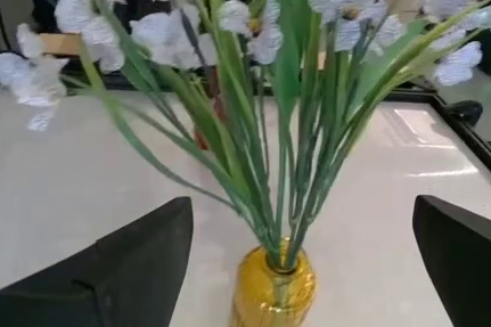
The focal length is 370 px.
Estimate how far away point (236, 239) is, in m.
0.392
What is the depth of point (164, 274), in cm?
8.5
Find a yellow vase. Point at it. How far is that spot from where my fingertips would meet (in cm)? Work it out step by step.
Where the fingertips would meet: at (301, 216), depth ≈ 10.9 cm
Yellow vase: at (272, 299), depth ≈ 26.1 cm
Forward = object depth − fingertip depth = 26.1 − 10.9 = 15.2 cm
Right of the fingertips ≈ -0.5 cm
Down from the fingertips ≈ 8.5 cm
Straight-line distance = √(forward² + right² + down²) = √(15.2² + (-0.5)² + 8.5²) = 17.4 cm
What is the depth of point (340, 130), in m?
0.202
